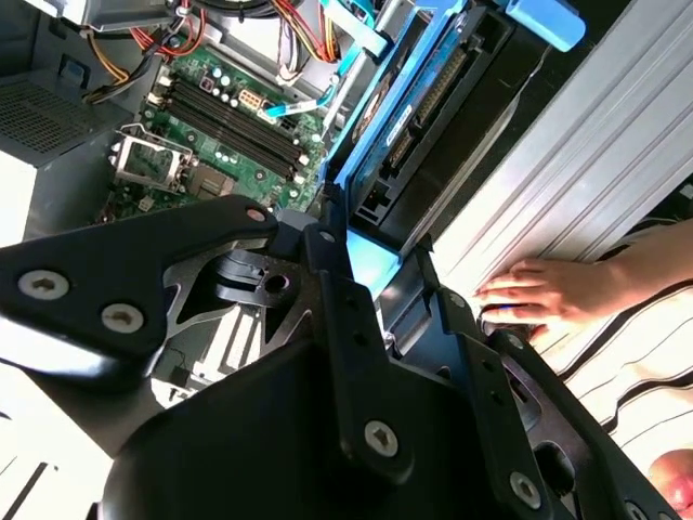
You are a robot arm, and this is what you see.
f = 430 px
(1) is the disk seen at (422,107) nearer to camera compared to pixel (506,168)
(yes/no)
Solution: yes
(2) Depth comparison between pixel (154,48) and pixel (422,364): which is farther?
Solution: pixel (154,48)
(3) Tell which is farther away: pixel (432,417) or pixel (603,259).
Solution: pixel (603,259)
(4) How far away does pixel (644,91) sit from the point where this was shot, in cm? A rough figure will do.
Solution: 39 cm
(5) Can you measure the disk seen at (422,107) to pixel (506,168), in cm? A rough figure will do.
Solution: 35 cm
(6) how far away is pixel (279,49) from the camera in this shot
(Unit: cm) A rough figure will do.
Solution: 38 cm
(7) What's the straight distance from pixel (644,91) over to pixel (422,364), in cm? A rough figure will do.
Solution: 42 cm
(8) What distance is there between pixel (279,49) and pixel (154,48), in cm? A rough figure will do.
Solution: 10 cm
